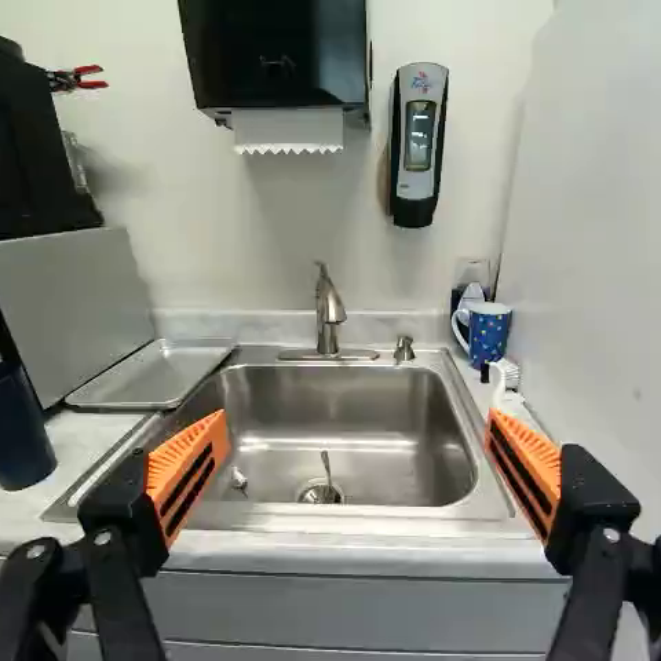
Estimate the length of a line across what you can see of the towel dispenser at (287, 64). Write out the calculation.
Actual span ~ 29.5 cm
Edge pixels: (189, 64), (369, 64)
Span in pixels = 369 - 189 = 180 px
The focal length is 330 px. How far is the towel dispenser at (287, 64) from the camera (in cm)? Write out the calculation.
Distance = focal length * actual span / span in pixels = 330 * 29.5 / 180 = 54.1 cm
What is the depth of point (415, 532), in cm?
40.2
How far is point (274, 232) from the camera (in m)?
0.846
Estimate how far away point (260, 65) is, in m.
0.524
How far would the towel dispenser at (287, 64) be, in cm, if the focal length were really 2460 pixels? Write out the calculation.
Distance = focal length * actual span / span in pixels = 2460 * 29.5 / 180 = 403.2 cm
